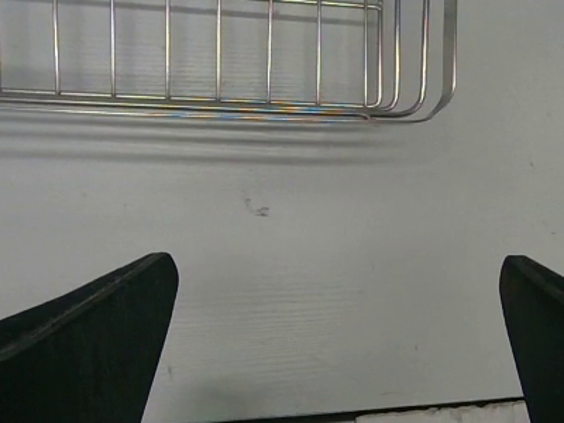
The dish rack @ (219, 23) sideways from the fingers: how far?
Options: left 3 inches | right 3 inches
left 3 inches
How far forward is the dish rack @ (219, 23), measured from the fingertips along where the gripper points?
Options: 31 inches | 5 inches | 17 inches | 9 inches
9 inches
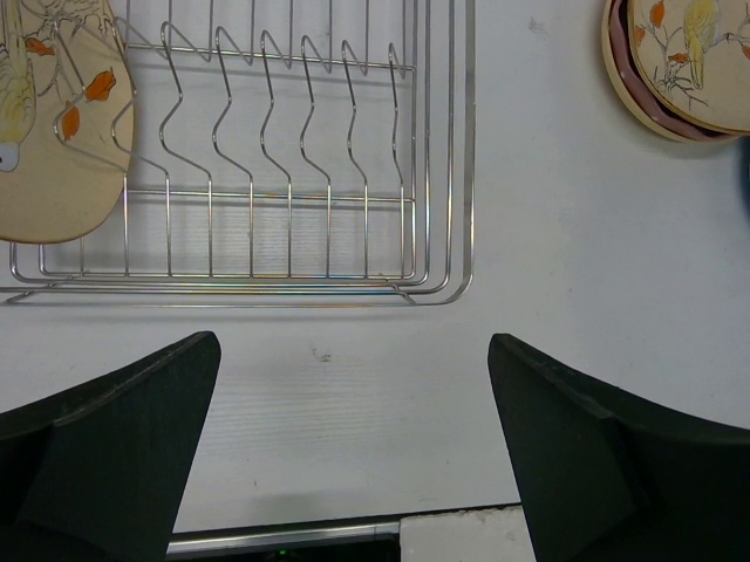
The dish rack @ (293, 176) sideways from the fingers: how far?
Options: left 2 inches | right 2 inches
left 2 inches
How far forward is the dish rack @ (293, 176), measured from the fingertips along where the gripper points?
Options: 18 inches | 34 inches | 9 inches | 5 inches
9 inches
